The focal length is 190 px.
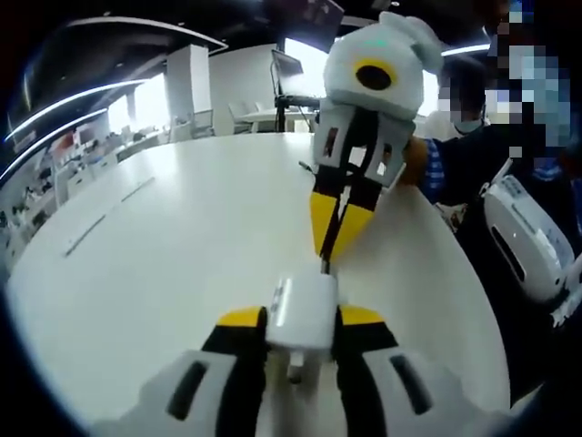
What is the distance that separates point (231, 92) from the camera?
3738 millimetres

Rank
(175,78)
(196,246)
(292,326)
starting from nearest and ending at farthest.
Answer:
(292,326), (196,246), (175,78)

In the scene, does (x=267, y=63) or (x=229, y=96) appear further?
(x=229, y=96)

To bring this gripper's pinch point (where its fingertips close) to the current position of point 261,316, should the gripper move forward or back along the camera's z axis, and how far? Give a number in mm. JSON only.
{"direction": "back", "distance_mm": 30}

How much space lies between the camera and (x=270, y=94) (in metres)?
3.743

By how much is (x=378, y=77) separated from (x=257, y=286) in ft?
0.587

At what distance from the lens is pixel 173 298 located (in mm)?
125

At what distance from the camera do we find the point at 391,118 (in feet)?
0.420

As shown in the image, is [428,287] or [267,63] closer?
[428,287]

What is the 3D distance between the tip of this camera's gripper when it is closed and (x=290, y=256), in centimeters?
4.7

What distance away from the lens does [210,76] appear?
3499mm

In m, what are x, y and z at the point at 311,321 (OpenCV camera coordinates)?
(0.008, 0.049, 0.082)

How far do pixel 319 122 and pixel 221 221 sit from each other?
0.153m

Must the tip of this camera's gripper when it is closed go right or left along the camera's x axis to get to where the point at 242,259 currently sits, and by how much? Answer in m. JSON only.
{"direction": "left", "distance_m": 0.045}

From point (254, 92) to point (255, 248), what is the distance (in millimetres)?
4730

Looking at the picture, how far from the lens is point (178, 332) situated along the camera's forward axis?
101 millimetres

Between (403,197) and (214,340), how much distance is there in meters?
0.290

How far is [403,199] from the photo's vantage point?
251 mm

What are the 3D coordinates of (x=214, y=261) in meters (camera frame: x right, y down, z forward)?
(-0.075, 0.040, 0.162)

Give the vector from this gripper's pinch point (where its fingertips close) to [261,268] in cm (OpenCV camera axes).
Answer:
(-2.6, -0.8, 3.3)

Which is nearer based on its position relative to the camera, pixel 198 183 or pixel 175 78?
pixel 198 183

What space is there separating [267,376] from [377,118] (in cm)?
20.0

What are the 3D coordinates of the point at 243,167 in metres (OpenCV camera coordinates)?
(-0.106, -0.103, 0.371)

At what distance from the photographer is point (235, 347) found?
0.212 feet

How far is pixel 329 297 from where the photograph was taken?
95 millimetres

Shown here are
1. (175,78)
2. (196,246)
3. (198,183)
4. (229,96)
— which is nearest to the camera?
(196,246)

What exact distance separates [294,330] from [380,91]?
0.154m
